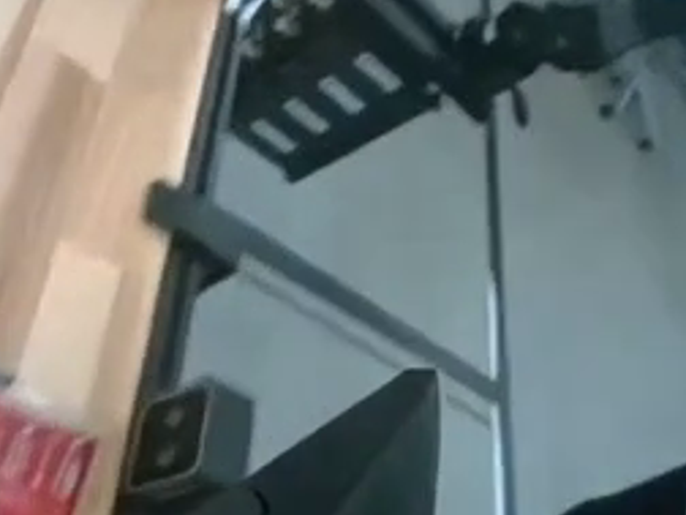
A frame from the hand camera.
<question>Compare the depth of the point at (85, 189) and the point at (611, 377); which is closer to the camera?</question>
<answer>The point at (85, 189)</answer>
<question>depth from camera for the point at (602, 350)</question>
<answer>Approximately 3.02 meters</answer>
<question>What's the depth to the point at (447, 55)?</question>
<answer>Approximately 0.79 meters</answer>
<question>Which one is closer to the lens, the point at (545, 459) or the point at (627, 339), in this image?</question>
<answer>The point at (545, 459)</answer>
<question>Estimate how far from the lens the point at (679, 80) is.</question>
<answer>Approximately 5.06 meters</answer>
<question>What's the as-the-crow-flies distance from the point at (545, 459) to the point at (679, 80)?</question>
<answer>Approximately 3.42 meters</answer>
